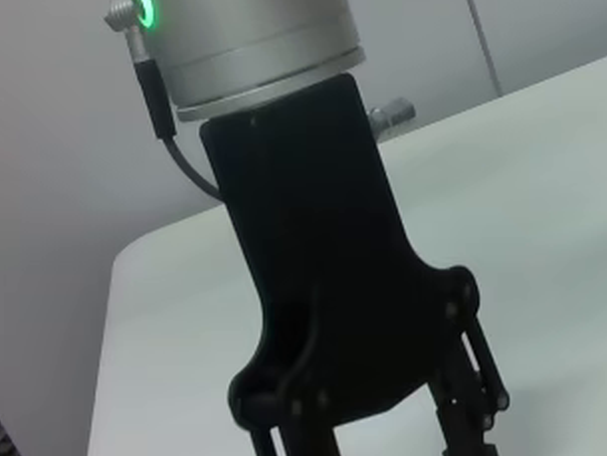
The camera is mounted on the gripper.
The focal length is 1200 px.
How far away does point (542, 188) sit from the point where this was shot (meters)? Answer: 0.630 meters
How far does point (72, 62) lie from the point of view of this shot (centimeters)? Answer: 74.3 centimeters
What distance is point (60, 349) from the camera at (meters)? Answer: 0.835 meters
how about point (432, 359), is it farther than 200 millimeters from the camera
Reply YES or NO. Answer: YES
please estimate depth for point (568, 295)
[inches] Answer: 21.0 inches
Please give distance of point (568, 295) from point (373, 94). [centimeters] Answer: 27.0 centimeters
